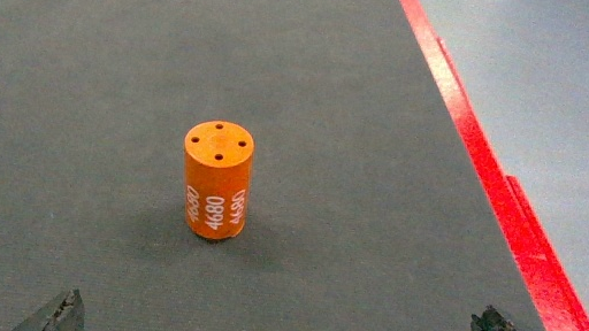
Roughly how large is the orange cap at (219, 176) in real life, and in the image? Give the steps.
Real span ≈ 8.5 cm
Opposite edges: (219, 121), (219, 238)
Span in the image = 238 - 121 = 117 px
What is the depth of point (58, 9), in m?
0.601
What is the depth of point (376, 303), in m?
0.313
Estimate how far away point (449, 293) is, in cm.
32.3
